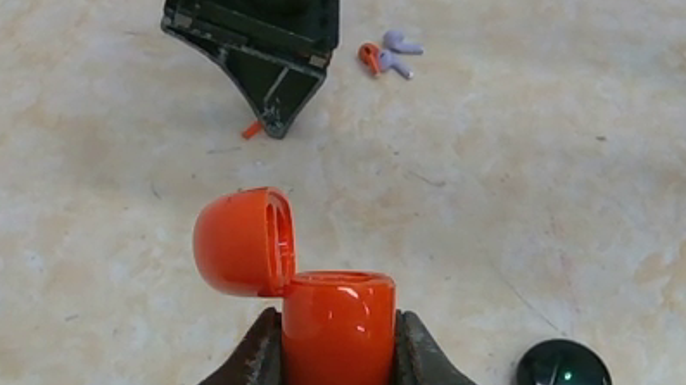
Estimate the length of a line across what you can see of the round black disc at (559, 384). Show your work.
True size ≈ 4.7 cm
Endpoints: (515, 384), (610, 384)
Apparent size = 610 − 515 = 95 px
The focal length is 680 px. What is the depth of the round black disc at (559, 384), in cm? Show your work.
Distance from the camera = focal length × true size / apparent size = 680 × 4.7 / 95 = 33.6 cm
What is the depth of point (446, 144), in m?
0.467
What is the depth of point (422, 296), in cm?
39.8
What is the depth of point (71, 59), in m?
0.539
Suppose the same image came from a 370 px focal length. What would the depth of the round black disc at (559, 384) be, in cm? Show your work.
Distance from the camera = focal length × true size / apparent size = 370 × 4.7 / 95 = 18.3 cm
